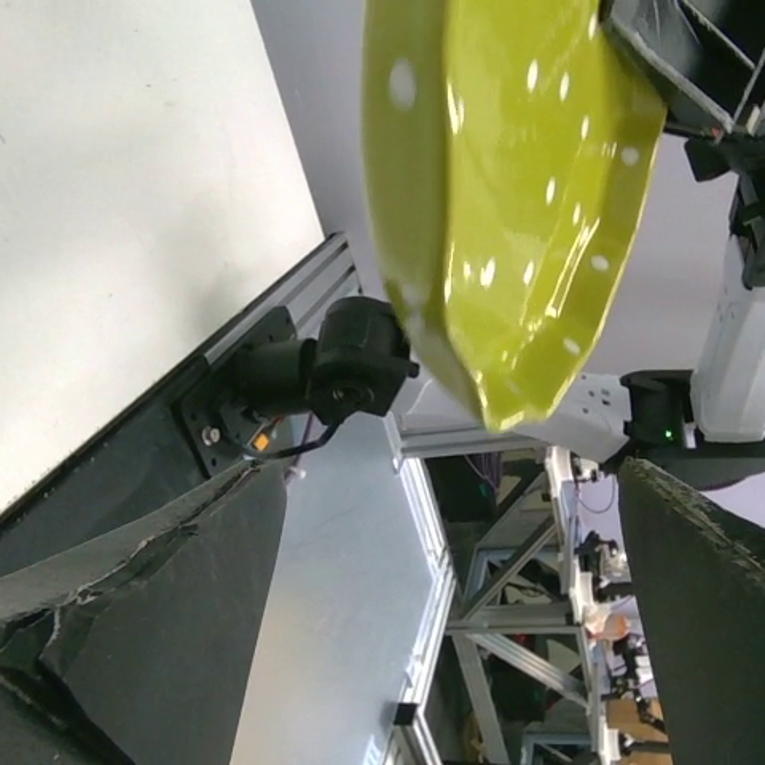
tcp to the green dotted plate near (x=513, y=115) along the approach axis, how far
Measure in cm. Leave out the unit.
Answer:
10.7
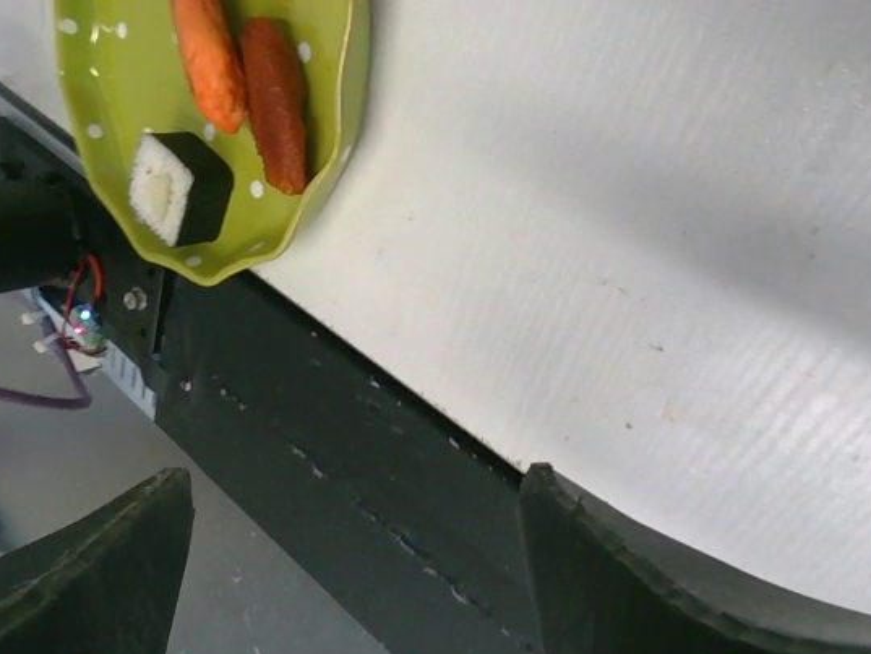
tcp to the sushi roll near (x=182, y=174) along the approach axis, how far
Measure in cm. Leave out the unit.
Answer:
18.1
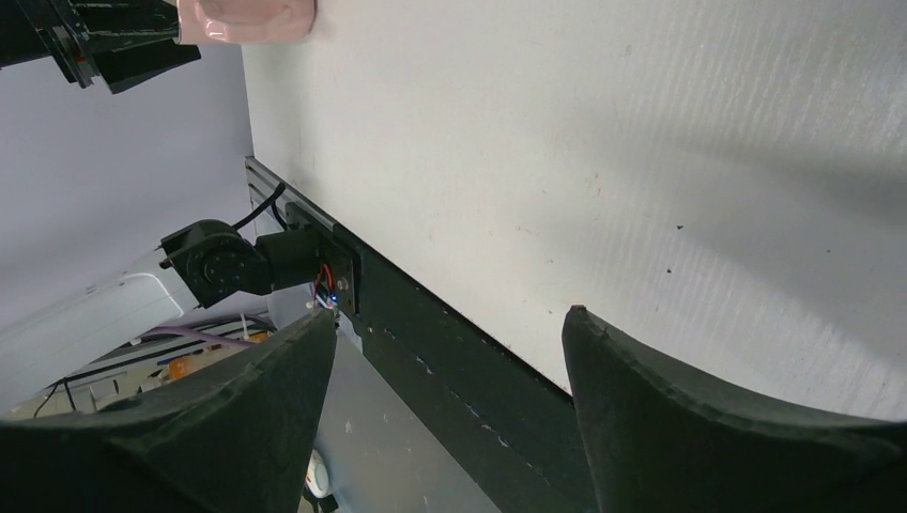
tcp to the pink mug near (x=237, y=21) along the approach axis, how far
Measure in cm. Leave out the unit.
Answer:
29.5
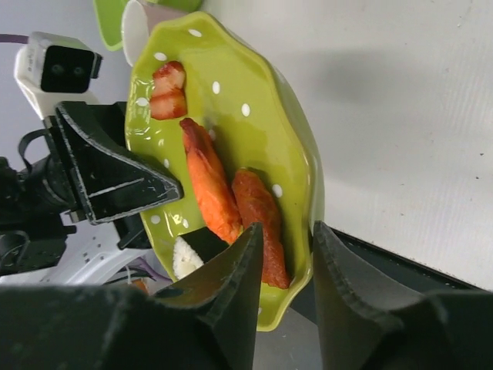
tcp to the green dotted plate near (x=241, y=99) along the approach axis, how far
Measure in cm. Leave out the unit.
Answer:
7.5
